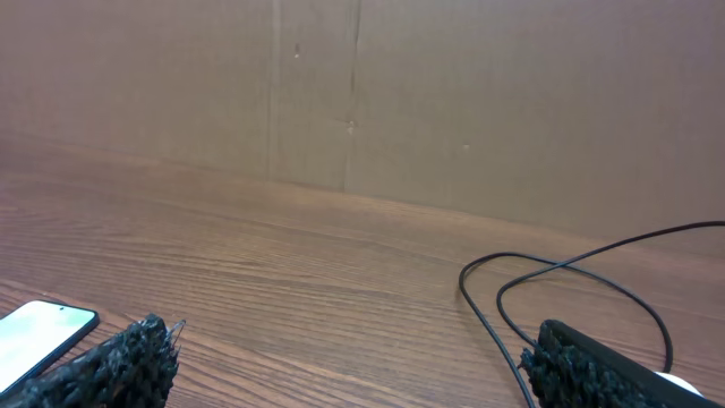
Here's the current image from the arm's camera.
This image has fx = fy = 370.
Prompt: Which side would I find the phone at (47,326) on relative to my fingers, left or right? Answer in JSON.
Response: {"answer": "left"}

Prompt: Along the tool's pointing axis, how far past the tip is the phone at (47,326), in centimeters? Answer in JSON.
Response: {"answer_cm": 17.0}

